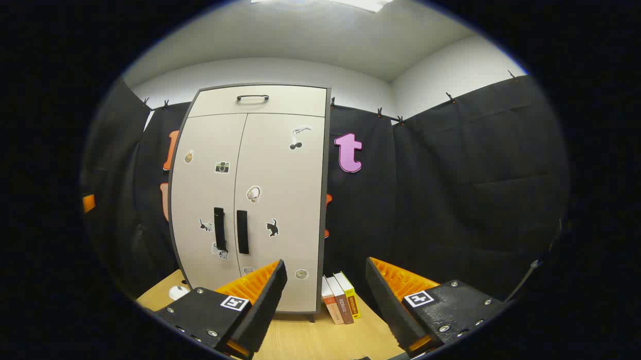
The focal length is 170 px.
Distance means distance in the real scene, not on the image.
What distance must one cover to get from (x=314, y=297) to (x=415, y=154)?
48.94 inches

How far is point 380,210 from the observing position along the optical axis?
1.22 meters

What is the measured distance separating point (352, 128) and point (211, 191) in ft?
3.77

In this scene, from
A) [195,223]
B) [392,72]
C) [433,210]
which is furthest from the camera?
[392,72]

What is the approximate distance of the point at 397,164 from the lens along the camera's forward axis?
1312 millimetres

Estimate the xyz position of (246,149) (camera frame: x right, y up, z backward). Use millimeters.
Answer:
(-236, 112, -484)

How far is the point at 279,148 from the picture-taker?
1.635 ft

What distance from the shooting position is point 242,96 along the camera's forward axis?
1.611ft

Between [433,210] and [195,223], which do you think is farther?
[433,210]

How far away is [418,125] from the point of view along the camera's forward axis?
1.08 metres

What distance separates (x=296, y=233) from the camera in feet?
1.55

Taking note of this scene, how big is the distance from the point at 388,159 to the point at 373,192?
34.7cm

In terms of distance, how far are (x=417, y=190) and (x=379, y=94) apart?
184.9 centimetres

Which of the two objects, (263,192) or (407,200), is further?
(407,200)

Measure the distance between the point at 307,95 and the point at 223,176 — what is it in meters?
0.45

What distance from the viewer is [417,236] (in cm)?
99.8

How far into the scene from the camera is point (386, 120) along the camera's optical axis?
52.86 inches

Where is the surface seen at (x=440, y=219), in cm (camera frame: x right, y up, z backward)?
(79.3, -28.7, -84.3)

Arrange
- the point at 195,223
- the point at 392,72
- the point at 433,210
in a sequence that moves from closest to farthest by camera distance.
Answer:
the point at 195,223
the point at 433,210
the point at 392,72

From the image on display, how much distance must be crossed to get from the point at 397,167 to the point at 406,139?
0.944ft

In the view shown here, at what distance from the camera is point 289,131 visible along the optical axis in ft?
1.68

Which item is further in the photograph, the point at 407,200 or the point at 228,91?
the point at 407,200

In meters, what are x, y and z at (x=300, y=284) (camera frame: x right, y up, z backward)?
(-0.070, -0.401, -0.452)
